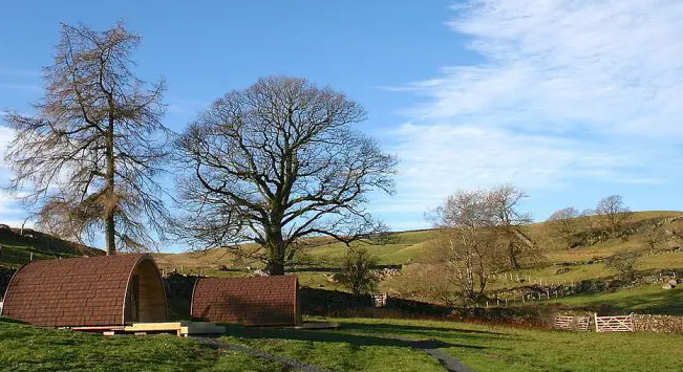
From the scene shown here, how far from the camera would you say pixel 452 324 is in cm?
4055

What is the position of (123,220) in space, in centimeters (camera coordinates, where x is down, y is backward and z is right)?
(175, -3292, -1104)

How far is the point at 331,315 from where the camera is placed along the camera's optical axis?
142 ft

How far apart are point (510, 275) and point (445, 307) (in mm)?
26590

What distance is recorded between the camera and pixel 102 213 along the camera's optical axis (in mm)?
32116

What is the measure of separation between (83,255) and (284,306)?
18.7 m

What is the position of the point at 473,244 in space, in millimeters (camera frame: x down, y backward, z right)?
(4770, -52439, 10733)

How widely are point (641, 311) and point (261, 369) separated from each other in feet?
134

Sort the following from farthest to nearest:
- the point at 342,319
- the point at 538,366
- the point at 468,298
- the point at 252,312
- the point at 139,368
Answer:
the point at 468,298 → the point at 342,319 → the point at 252,312 → the point at 538,366 → the point at 139,368

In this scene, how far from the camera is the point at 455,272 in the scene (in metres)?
52.5

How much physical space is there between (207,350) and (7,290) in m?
10.5

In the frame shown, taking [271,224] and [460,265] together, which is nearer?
[271,224]

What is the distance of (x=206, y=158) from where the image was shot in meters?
42.3

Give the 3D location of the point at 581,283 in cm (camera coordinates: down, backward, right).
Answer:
(988, -6528, 2433)

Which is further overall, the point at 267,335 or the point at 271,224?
the point at 271,224

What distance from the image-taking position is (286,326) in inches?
1201

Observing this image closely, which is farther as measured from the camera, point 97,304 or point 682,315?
point 682,315

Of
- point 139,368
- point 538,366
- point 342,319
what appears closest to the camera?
point 139,368

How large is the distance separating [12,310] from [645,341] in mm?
31215

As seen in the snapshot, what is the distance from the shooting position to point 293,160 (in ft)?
144

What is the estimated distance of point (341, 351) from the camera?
20.8m

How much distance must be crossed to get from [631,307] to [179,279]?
35.3 metres

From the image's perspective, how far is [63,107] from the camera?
3184cm
